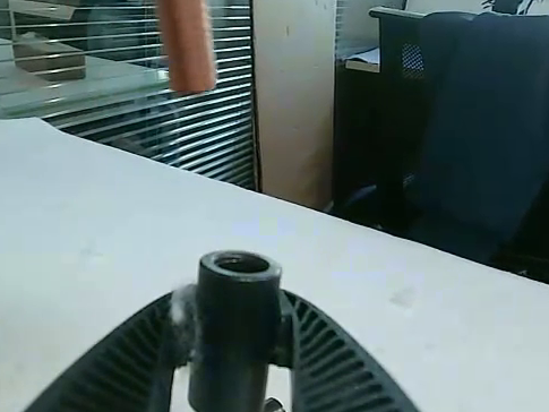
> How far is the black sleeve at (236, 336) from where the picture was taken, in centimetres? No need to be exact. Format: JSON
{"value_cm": 12}
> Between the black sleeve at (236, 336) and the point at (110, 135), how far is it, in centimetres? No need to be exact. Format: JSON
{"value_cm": 105}
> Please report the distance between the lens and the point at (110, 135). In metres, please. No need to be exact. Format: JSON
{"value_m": 1.09}
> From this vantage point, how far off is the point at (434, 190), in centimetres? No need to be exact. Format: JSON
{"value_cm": 53}
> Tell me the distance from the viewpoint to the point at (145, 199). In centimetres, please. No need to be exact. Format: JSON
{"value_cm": 51}
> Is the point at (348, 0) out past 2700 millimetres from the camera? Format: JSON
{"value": false}
